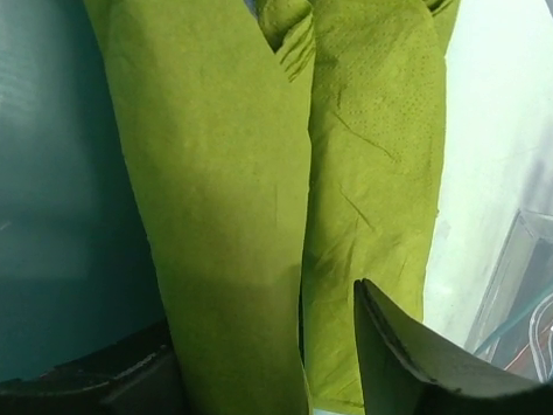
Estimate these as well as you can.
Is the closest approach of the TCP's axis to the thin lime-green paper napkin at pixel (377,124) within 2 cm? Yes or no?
no
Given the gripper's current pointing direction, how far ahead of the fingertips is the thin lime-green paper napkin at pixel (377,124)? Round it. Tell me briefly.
Still 4 cm.
